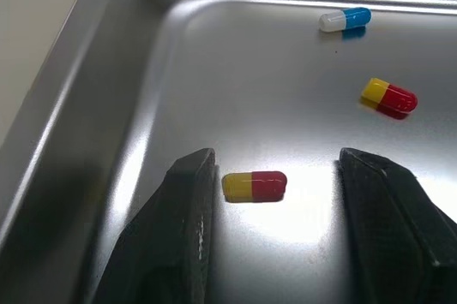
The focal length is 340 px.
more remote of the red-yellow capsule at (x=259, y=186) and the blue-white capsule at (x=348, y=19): blue-white capsule
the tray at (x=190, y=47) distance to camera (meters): 0.132
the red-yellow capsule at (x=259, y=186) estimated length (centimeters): 1.8
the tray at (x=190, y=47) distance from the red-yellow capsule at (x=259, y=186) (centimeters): 6.4
